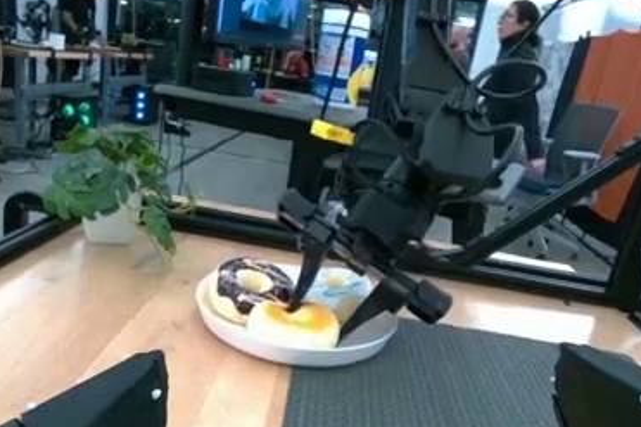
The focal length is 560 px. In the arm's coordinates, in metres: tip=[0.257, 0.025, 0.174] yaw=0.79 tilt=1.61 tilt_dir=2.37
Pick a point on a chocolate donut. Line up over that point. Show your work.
Chocolate donut: at (253, 282)
Where the gripper would land: below the picture
Gap right in the picture ≈ -0.042 m
Gap up in the picture ≈ 0.413 m
Picture right, in the arm's axes = (cos(yaw), sin(yaw)) = (cos(0.79), sin(0.79)) = (0.704, 0.710)
Picture up, in the arm's axes = (-sin(yaw), cos(yaw)) = (-0.710, 0.704)
Move = gap right × picture right + gap up × picture up = -0.042 × (0.704, 0.710) + 0.413 × (-0.710, 0.704) = (-0.323, 0.261) m
Goal = tip + move = (0.257, 0.025) + (-0.323, 0.261) = (-0.066, 0.286) m
Length of the move = √((-0.323)² + 0.261²) = 0.415 m
Lined up already (within 0.02 m)? 0.415 ≥ 0.02, so no
